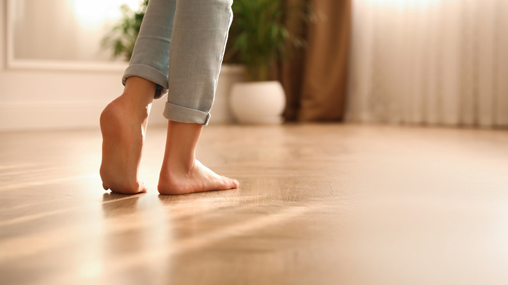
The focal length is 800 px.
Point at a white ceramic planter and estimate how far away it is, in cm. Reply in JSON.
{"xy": [257, 102], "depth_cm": 426.9}
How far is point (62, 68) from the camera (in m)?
3.762
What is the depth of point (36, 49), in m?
3.863
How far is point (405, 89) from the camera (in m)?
4.225
